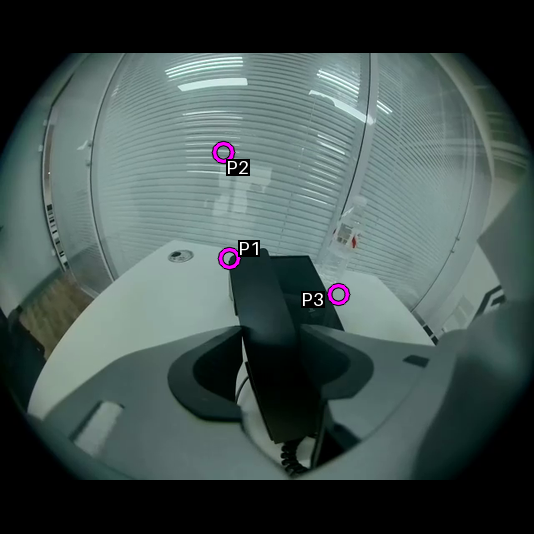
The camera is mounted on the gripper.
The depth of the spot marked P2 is 0.27 m.
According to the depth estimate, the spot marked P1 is 0.33 m from the camera.
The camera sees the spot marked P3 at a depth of 0.29 m.
